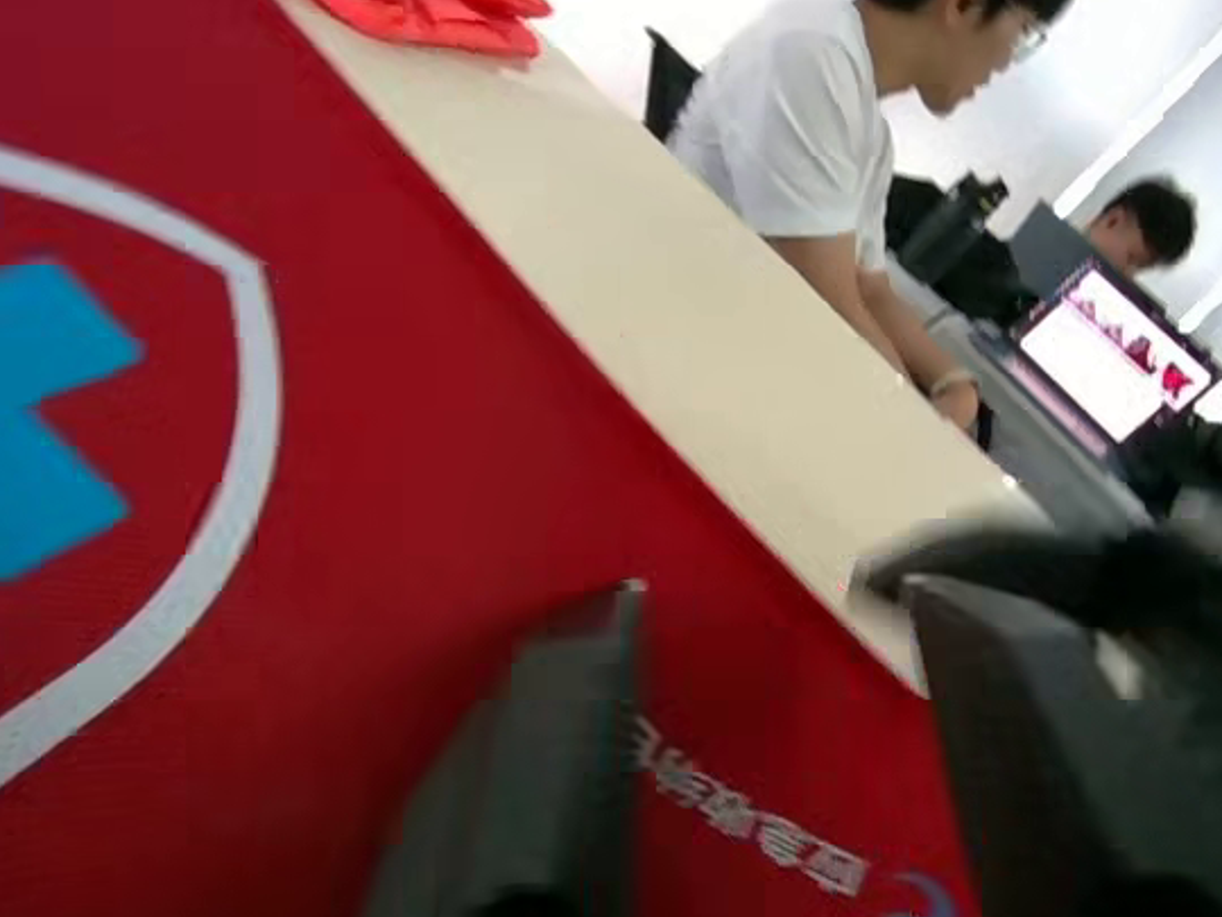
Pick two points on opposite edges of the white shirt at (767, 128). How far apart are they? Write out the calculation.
Physical span ≈ 24.4 cm
Opposite edges: (679, 122), (891, 137)
Span in the image = √((891 - 679)² + (137 - 122)²) = 213 px
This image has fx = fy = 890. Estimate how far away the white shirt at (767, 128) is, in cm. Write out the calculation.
Depth = focal length · physical span / span in the image = 890 · 24.4 / 213 = 102.0 cm
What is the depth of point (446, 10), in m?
0.505
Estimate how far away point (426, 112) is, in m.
0.426
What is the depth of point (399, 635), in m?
0.095
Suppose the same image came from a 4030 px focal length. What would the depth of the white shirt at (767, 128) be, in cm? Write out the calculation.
Depth = focal length · physical span / span in the image = 4030 · 24.4 / 213 = 461.7 cm
